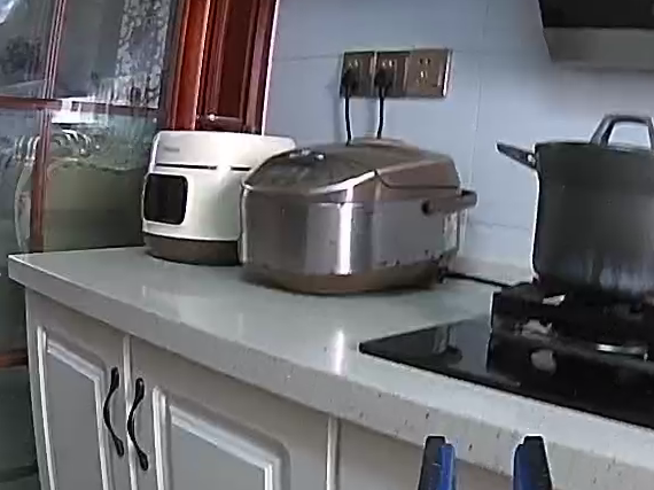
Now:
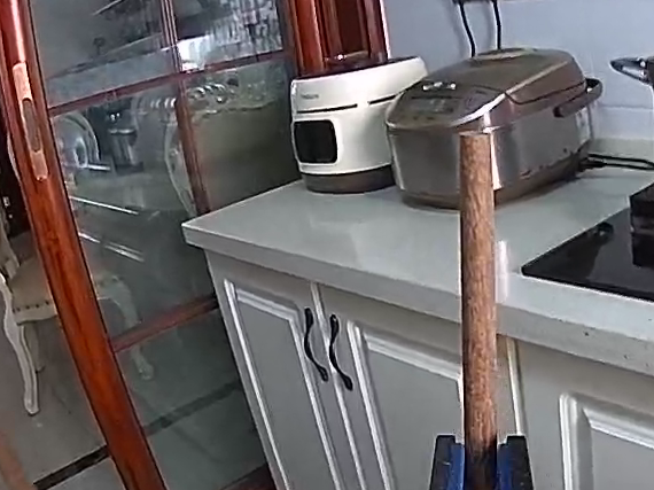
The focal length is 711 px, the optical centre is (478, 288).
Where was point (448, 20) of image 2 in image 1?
[330, 112]
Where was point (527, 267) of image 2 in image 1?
[366, 345]
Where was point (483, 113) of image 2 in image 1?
[347, 186]
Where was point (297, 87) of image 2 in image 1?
[161, 139]
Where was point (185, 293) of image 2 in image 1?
out of view
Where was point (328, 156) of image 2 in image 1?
[175, 217]
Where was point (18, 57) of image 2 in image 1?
out of view
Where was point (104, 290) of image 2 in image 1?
out of view
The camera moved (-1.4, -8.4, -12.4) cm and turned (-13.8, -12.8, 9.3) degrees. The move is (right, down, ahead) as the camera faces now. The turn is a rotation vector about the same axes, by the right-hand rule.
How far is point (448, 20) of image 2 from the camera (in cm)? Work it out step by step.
In image 1: (330, 112)
Lens distortion: too large to triangulate
Estimated depth ≈ 144.0 cm
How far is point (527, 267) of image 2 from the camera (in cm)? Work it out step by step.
In image 1: (366, 345)
Lens distortion: small
Corrected for the turn = (366, 345) rotated by (13.8, 12.8, -9.3) degrees = (522, 177)
Shift in y = 177 - 267 = -90 px
Pixels from centre = 177 - 288 = -111 px
Depth = (focal length * move down - pixels from centre * move ahead) / shift = (711 * (-8.4) - (-111) * (-12.4)) / (-90) = (-5972.4 - 1376.4) / (-90) = -7348.8 / (-90) = 81.7 cm
